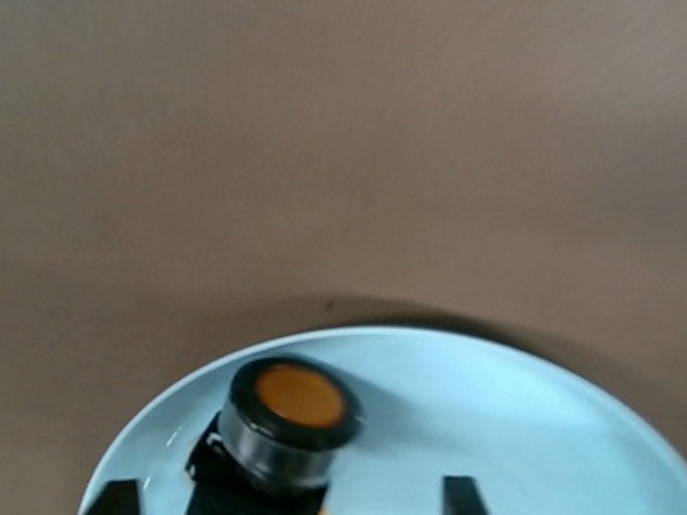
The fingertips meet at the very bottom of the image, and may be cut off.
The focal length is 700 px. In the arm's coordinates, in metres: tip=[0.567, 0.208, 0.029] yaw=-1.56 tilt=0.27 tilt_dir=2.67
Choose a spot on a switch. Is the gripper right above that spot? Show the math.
Switch: at (265, 498)
Going straight down, the gripper lands at: (298, 488)
Gap right in the picture ≈ -0.009 m
Gap up in the picture ≈ -0.005 m
Picture right, in the arm's axes = (cos(yaw), sin(yaw)) = (cos(-1.56), sin(-1.56)) = (0.011, -1.000)
Picture up, in the arm's axes = (-sin(yaw), cos(yaw)) = (1.000, 0.011)
Move = gap right × picture right + gap up × picture up = -0.009 × (0.011, -1.000) + (-0.005) × (1.000, 0.011) = (-0.005, 0.009) m
New position = tip + move = (0.567, 0.208) + (-0.005, 0.009) = (0.562, 0.217) m
Distance to move = √((-0.005)² + 0.009²) = 0.010 m
Lined up (within 0.02 m)? 0.010 < 0.02, so yes
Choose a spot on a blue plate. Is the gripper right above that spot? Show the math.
Blue plate: at (564, 487)
Going straight down, the gripper lands at: (298, 488)
Gap right in the picture ≈ 0.070 m
Gap up in the picture ≈ -0.015 m
Picture right, in the arm's axes = (cos(yaw), sin(yaw)) = (cos(-1.56), sin(-1.56)) = (0.011, -1.000)
Picture up, in the arm's axes = (-sin(yaw), cos(yaw)) = (1.000, 0.011)
Move = gap right × picture right + gap up × picture up = 0.070 × (0.011, -1.000) + (-0.015) × (1.000, 0.011) = (-0.014, -0.070) m
New position = tip + move = (0.567, 0.208) + (-0.014, -0.070) = (0.553, 0.138) m
Distance to move = √((-0.014)² + (-0.070)²) = 0.071 m
Lined up (within 0.02 m)? 0.071 ≥ 0.02, so no
